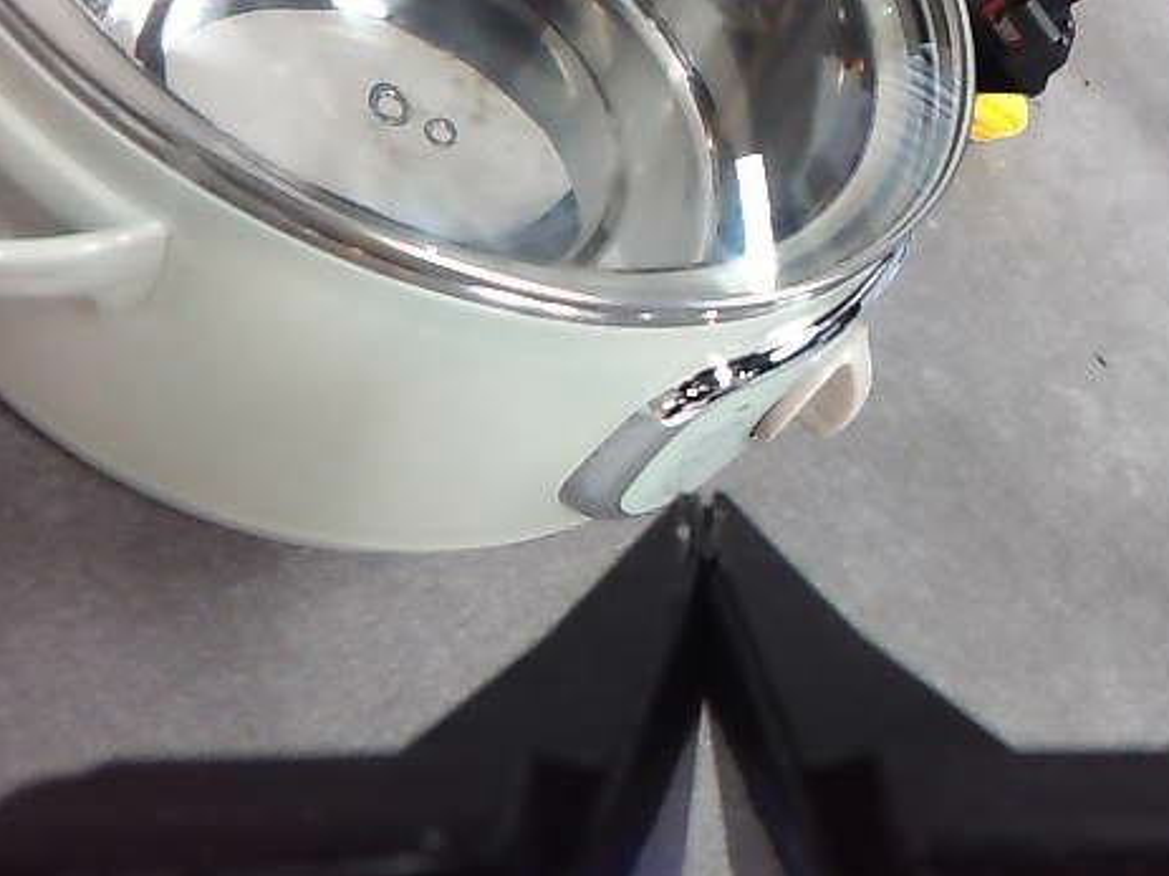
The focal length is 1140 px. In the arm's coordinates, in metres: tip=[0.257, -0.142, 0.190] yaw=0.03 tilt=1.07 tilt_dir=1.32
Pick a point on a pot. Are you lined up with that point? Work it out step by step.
Pot: pixel (410, 155)
Going straight down, the gripper lands at: (348, 859)
Error right in the image ≈ -0.022 m (measured parallel to the ground, though from here the point appears right of the landing spot)
Error up in the image ≈ 0.184 m
Image right, in the arm's axes = (cos(yaw), sin(yaw)) = (cos(0.03), sin(0.03)) = (1.000, 0.030)
Image up, in the arm's axes = (-sin(yaw), cos(yaw)) = (-0.030, 1.000)
Move = error right * image right + error up * image up = -0.022 * (1.000, 0.030) + 0.184 * (-0.030, 1.000) = (-0.028, 0.183) m
Goal = tip + move = (0.257, -0.142) + (-0.028, 0.183) = (0.229, 0.041) m
Distance to move = sqrt((-0.028)^2 + 0.183^2) = 0.185 m
Lined up (within 0.02 m)? 0.185 >= 0.02, so no
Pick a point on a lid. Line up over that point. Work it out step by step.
Lid: pixel (511, 66)
Going straight down, the gripper lands at: (348, 859)
Error right in the image ≈ 0.002 m
Error up in the image ≈ 0.223 m
Image right, in the arm's axes = (cos(yaw), sin(yaw)) = (cos(0.03), sin(0.03)) = (1.000, 0.030)
Image up, in the arm's axes = (-sin(yaw), cos(yaw)) = (-0.030, 1.000)
Move = error right * image right + error up * image up = 0.002 * (1.000, 0.030) + 0.223 * (-0.030, 1.000) = (-0.005, 0.223) m
Goal = tip + move = (0.257, -0.142) + (-0.005, 0.223) = (0.252, 0.081) m
Distance to move = sqrt((-0.005)^2 + 0.223^2) = 0.223 m
Already lined up (within 0.02 m)? 0.223 >= 0.02, so no
